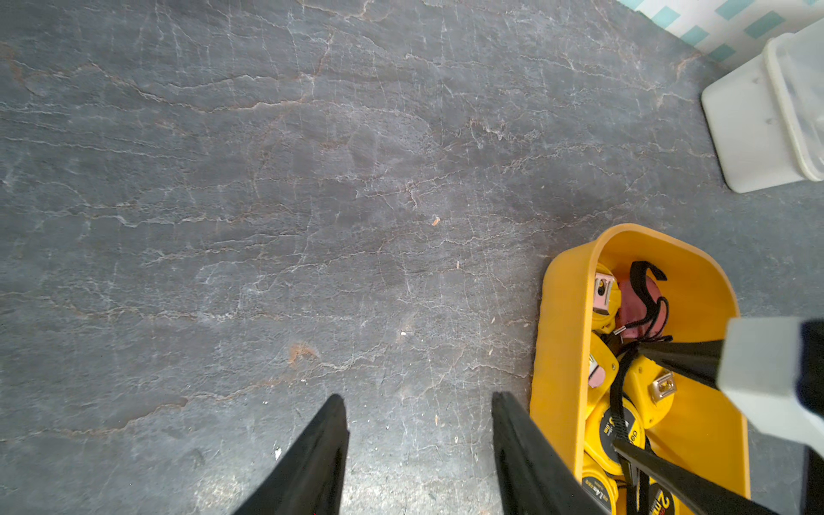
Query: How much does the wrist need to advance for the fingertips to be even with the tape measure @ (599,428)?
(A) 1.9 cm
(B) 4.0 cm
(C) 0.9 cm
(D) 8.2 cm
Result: (D) 8.2 cm
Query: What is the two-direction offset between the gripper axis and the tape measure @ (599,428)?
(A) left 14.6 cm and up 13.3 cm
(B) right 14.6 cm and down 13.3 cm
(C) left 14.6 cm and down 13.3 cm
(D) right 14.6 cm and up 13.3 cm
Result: (B) right 14.6 cm and down 13.3 cm
